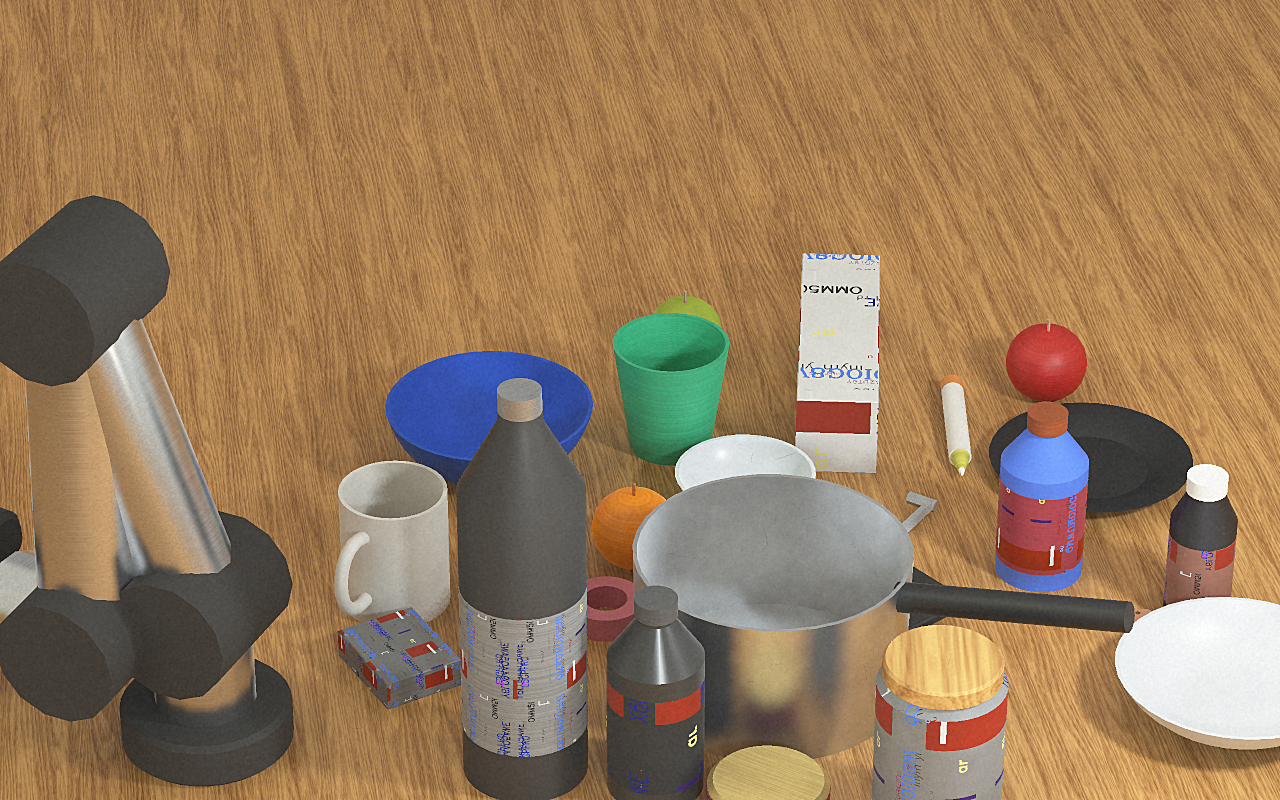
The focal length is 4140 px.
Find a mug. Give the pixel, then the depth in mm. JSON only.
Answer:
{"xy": [393, 541], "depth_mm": 3019}

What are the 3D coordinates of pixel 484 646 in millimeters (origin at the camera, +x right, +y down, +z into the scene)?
(-106, 168, 2821)

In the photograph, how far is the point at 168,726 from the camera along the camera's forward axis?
2.90 metres

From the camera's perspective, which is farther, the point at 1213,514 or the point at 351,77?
the point at 351,77

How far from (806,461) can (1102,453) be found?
24.1 cm

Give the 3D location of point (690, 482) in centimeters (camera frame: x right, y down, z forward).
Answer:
(3.9, 6.4, 320.2)

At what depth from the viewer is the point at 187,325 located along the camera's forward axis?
3429 mm

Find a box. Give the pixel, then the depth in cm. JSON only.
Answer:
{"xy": [399, 658], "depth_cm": 298.8}

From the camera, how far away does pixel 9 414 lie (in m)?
3.31

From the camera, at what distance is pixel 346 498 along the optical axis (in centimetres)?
306.1

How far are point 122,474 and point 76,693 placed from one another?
15.9cm

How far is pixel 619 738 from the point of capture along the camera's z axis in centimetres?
285.3

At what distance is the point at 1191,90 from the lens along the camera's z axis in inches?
149.06

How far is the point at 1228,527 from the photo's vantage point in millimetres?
3015

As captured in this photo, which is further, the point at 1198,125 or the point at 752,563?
the point at 1198,125

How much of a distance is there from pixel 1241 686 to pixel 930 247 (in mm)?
670

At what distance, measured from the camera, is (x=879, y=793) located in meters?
2.82

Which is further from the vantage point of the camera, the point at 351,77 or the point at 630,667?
the point at 351,77

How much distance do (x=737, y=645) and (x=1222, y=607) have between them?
0.39 metres
